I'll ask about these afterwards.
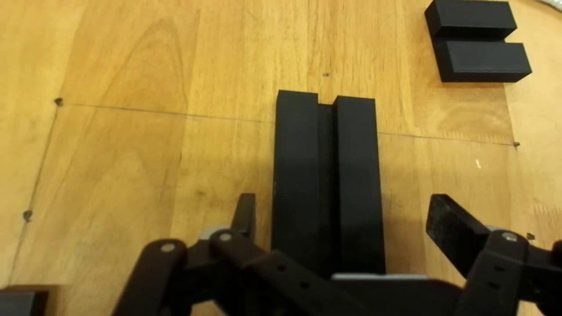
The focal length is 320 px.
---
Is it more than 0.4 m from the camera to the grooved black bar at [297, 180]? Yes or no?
No.
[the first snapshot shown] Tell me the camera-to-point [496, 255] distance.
0.096 m.
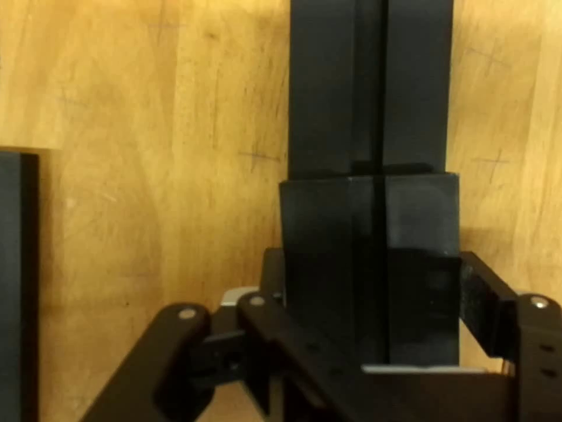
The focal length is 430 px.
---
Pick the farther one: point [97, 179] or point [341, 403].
Point [97, 179].
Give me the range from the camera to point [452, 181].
0.146 m.
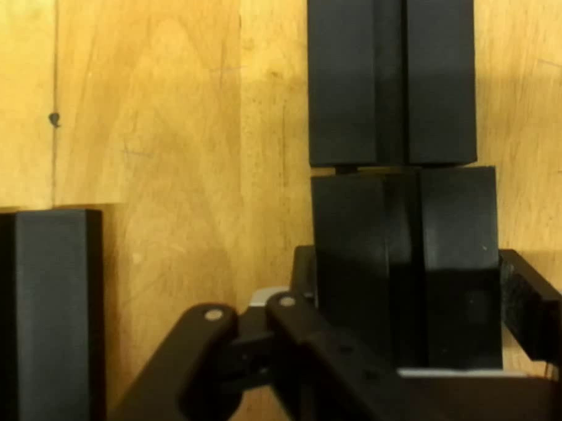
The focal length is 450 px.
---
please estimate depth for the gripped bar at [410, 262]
0.152 m.
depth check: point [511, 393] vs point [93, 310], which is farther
Point [93, 310].
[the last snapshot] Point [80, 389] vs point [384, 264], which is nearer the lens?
Point [384, 264].
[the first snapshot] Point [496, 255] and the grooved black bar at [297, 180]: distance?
0.104 m.
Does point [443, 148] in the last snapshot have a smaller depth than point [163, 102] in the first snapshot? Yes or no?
Yes.
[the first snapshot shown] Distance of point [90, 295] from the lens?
0.168 m.
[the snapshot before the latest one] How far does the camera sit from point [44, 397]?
0.196 m.
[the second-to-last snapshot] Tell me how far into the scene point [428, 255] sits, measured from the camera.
0.150 m.
